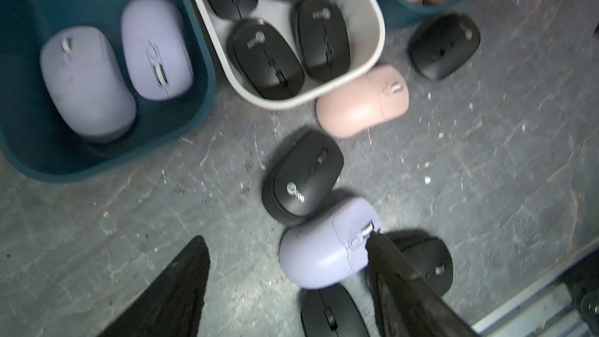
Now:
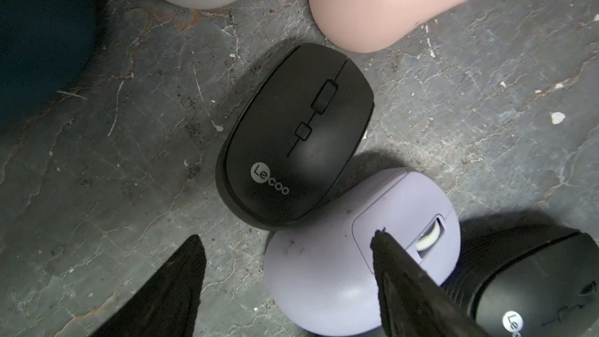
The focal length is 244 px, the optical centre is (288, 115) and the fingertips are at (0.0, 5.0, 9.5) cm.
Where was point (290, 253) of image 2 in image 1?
[299, 236]
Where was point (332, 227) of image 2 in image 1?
[322, 222]
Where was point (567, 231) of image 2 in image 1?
[432, 237]
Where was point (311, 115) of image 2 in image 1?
[316, 163]
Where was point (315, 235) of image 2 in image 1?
[313, 226]
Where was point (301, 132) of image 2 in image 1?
[311, 170]
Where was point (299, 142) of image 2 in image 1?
[310, 175]
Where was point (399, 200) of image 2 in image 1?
[354, 210]
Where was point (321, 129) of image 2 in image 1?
[320, 170]
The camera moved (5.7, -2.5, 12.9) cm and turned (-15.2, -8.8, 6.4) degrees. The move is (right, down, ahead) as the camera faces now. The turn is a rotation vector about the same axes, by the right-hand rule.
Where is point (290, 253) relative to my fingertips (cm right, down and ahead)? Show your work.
Match in image 1: (299, 236)
Lens distortion: small
Without the rotation = (299, 236) rotated by (15.2, 8.8, -6.4) degrees = (344, 161)
Shift in y = 161 - 253 = -92 px
Pixels from centre = 161 - 115 = 46 px
Depth = (focal length × move down - pixels from centre × move ahead) / shift = (244 × (-2.5) - 46 × 12.9) / (-92) = (-610 - 593.4) / (-92) = -1203.4 / (-92) = 13.1 cm
Right of the camera ≈ 0.1 cm
Down from the camera ≈ 7.0 cm
From the fingertips = (right, down, depth) - fingertips = (0.1, 7.0, 13.1) - (0.0, 5.0, 9.5) = (0.1, 2.0, 3.6) cm
Between the fingers? no
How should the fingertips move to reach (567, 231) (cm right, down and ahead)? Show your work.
Match in image 1: (432, 237)
Lens distortion: small
Without the rotation = (432, 237) rotated by (15.2, 8.8, -6.4) degrees = (482, 154)
Shift in x = 482 - 567 = -85 px
Pixels from centre = 482 - 288 = 194 px
Depth = (focal length × move right - pixels from centre × move ahead) / shift = (244 × 5.7 - 194 × 12.9) / (-85) = (1390.8 - 2502.6) / (-85) = -1111.8 / (-85) = 13.1 cm
Right of the camera ≈ 15.0 cm
Down from the camera ≈ 5.9 cm
From the fingertips = (right, down, depth) - fingertips = (15.0, 5.9, 13.1) - (0.0, 5.0, 9.5) = (15.0, 0.9, 3.6) cm
Between the fingers? no
